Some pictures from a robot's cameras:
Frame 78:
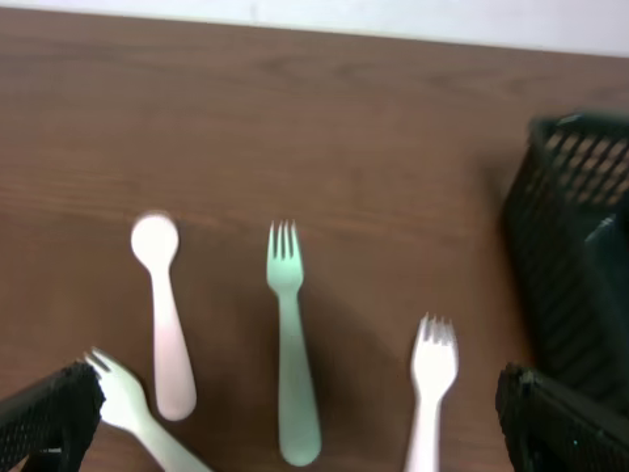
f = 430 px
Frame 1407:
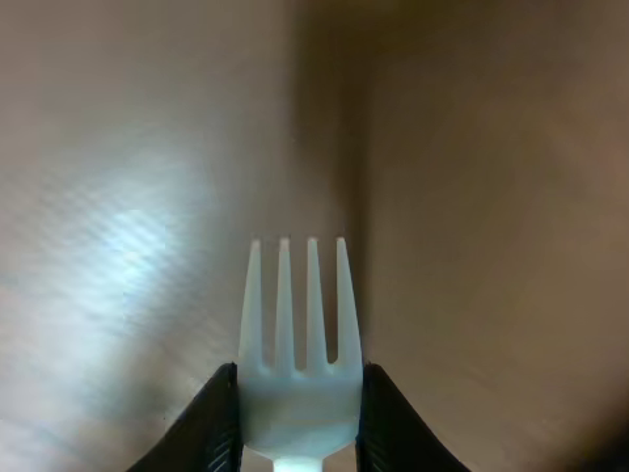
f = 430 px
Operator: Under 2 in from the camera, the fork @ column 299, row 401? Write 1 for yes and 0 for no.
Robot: 0
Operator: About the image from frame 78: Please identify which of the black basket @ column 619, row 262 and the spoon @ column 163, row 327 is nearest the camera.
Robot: the spoon
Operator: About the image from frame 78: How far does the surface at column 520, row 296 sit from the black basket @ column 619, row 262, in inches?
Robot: 3.8 in
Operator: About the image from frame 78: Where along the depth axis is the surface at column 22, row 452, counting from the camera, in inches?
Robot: 2.8 in
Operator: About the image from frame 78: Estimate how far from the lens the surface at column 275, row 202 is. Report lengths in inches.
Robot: 13.9 in
